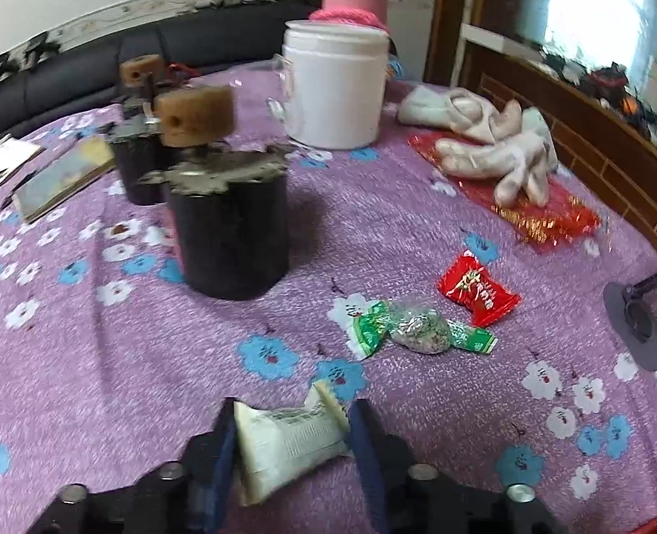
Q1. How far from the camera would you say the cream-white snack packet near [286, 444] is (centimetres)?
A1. 9.7 cm

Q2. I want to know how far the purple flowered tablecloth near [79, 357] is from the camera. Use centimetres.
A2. 12.4 cm

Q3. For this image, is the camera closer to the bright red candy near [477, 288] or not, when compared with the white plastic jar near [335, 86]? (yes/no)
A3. Yes

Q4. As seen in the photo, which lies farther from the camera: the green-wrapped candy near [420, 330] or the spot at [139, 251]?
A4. The spot at [139, 251]

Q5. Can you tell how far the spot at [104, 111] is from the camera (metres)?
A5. 0.326 m

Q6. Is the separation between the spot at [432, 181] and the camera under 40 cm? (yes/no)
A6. Yes

